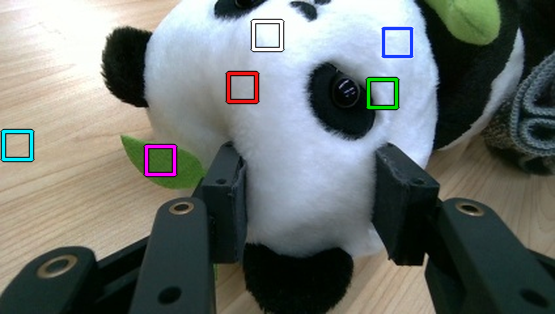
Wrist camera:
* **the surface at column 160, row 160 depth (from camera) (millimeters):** 117
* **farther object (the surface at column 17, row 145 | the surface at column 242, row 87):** surface at column 17, row 145
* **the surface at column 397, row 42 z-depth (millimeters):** 94
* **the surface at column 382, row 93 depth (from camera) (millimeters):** 88
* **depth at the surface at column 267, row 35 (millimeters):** 87
